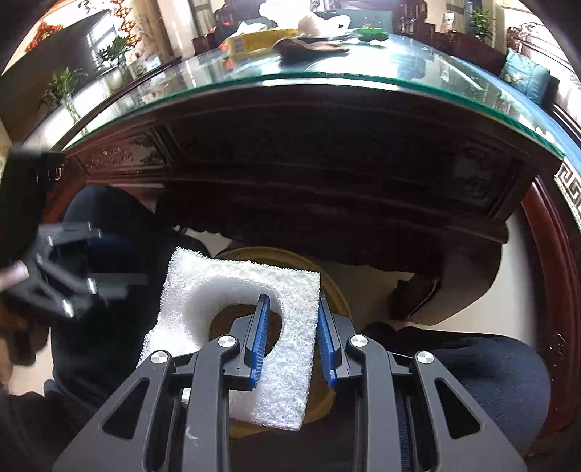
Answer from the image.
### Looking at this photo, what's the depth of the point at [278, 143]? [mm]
The point at [278, 143] sits 224 mm from the camera.

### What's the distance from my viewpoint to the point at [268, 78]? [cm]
In camera coordinates, the point at [268, 78] has a depth of 15.0 cm.

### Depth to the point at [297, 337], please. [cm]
The z-distance from the camera to the point at [297, 337] is 9.6 cm.

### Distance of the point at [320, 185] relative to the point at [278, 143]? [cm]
The point at [278, 143] and the point at [320, 185] are 6.8 cm apart.

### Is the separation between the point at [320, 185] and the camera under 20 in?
yep

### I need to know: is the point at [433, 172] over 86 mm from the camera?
yep

